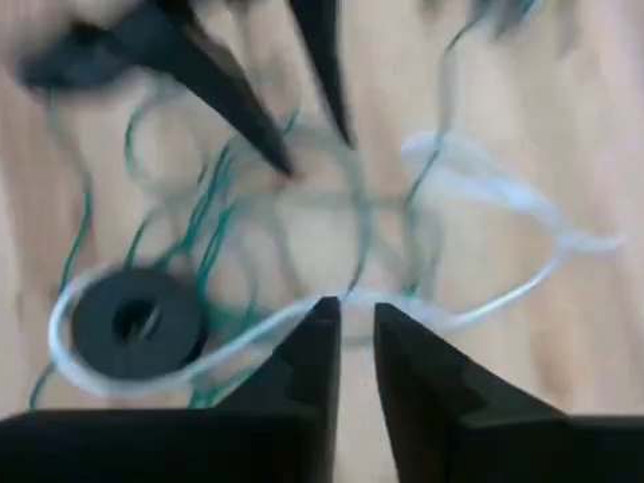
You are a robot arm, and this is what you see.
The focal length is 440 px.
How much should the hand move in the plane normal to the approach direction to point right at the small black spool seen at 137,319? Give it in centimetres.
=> You'd move 11.0 cm left and 6.7 cm down.
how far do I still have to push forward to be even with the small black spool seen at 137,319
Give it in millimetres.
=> Around 113 mm forward.
